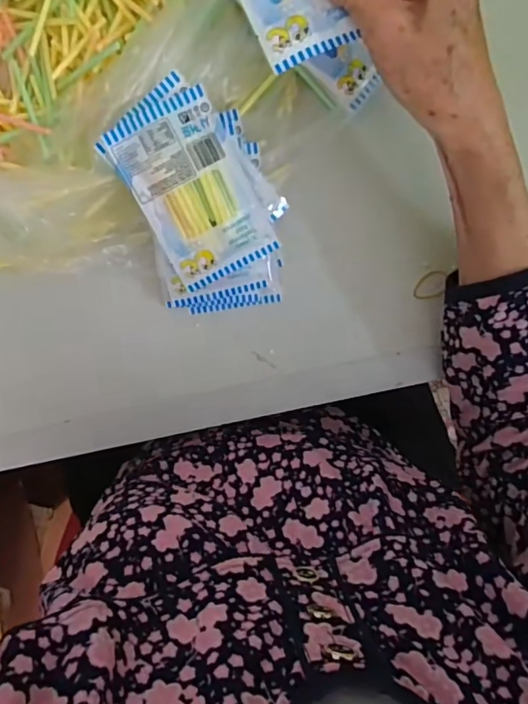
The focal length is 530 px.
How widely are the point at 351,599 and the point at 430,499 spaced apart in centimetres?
10.3

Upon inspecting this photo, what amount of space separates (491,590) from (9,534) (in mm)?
542

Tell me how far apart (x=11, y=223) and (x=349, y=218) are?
215mm

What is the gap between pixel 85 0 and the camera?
0.327 metres

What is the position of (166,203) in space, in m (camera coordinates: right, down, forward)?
(-0.059, -0.089, 0.322)

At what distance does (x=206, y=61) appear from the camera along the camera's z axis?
1.064ft

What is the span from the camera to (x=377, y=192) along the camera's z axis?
0.366m

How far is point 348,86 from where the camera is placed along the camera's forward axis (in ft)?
1.122

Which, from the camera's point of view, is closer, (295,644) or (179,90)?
(295,644)

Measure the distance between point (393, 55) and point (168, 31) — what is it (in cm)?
13.2

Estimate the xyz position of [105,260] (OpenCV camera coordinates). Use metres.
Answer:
(-0.100, -0.058, 0.339)

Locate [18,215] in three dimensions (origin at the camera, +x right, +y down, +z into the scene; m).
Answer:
(-0.142, -0.079, 0.308)

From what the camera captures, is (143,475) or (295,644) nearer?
(295,644)

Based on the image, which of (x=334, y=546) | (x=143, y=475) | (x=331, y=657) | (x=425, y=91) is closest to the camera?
(x=331, y=657)

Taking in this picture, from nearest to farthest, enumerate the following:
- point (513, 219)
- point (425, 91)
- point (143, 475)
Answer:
1. point (425, 91)
2. point (513, 219)
3. point (143, 475)

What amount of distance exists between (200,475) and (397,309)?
185 mm

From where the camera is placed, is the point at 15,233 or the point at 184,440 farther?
the point at 184,440

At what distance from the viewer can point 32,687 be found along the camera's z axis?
19.5 centimetres

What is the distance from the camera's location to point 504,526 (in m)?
0.330

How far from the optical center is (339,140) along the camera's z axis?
356mm

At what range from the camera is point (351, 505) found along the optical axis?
0.333 meters

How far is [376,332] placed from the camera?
0.379m

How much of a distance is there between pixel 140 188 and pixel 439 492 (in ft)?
0.889
